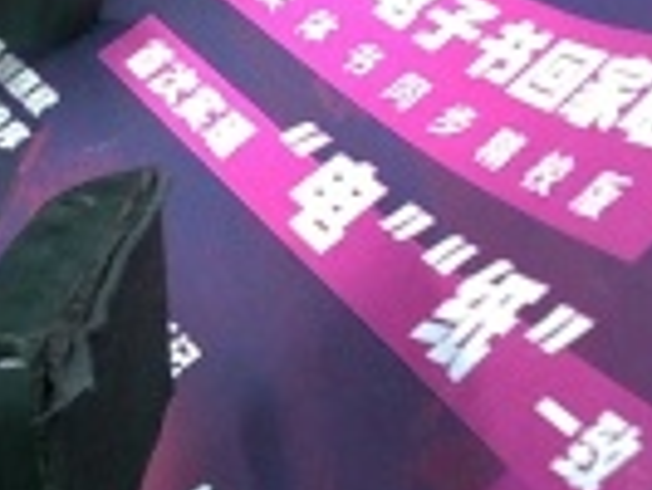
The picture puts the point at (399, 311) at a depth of 4.5 in.
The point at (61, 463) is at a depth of 2.9 in.
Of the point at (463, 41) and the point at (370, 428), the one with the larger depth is the point at (463, 41).
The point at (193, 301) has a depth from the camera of 5.0 in.
